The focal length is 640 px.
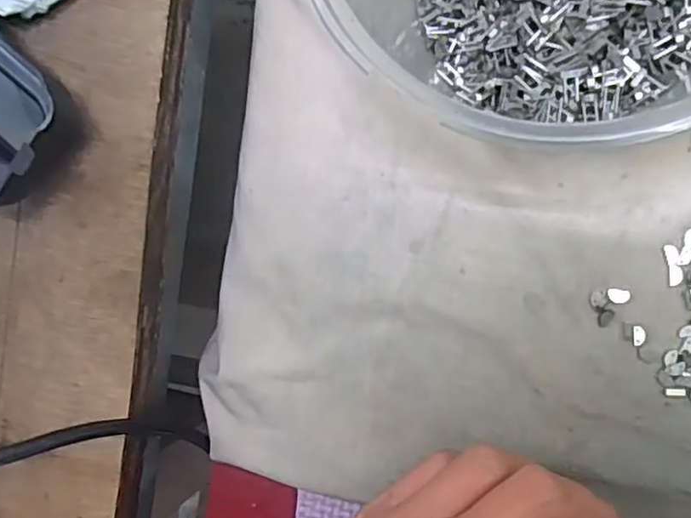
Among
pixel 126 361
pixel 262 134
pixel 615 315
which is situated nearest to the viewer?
pixel 615 315

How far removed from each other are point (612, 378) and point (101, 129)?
0.196 m

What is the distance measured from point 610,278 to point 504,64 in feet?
0.259

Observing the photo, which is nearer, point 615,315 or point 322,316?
point 615,315

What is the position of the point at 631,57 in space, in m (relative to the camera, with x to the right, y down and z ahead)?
(0.090, -0.063, 0.197)

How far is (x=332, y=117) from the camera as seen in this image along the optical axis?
238mm

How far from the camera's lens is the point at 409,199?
0.225 m

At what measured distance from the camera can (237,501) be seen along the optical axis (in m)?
0.254

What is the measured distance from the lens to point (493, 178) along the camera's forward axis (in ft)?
0.708

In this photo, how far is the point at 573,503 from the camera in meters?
0.173

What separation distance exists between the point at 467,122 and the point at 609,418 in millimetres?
118

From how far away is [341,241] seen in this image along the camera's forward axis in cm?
23.2

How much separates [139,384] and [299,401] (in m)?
0.058

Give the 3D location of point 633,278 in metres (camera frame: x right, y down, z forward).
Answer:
(0.095, 0.007, 0.204)

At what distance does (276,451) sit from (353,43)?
154mm

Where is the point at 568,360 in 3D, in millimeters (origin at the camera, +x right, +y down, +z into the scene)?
(75, 34, 209)

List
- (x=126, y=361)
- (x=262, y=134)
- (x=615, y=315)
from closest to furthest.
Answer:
1. (x=615, y=315)
2. (x=126, y=361)
3. (x=262, y=134)

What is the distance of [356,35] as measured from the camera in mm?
160

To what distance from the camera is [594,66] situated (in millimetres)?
198

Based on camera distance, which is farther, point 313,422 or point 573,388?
point 313,422

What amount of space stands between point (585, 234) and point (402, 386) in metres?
0.082

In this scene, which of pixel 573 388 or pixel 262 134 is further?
pixel 262 134

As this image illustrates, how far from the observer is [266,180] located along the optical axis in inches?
9.77
